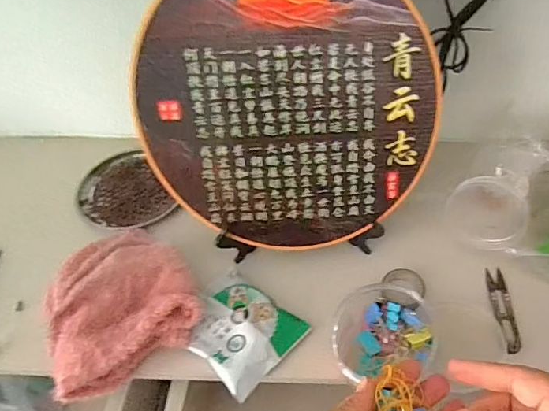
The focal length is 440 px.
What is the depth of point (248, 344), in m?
0.44
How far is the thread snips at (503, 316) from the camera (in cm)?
47.4
